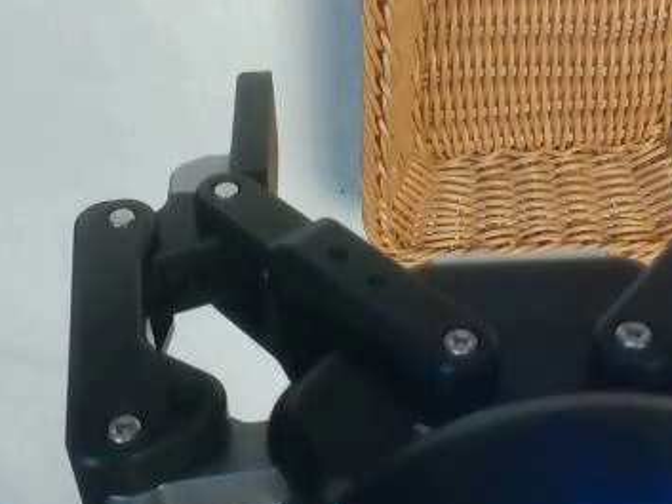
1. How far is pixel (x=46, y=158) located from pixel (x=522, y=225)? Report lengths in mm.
Somewhere around 252 mm.
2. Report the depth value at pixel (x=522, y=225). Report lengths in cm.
Somewhere near 59.7 cm.
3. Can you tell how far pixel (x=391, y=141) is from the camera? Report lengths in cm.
Roughly 54.9 cm.
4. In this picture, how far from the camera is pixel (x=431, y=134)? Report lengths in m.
Its depth is about 0.595 m.
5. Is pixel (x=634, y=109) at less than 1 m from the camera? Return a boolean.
true
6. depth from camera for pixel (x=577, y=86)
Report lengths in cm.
It's 58.2 cm away.
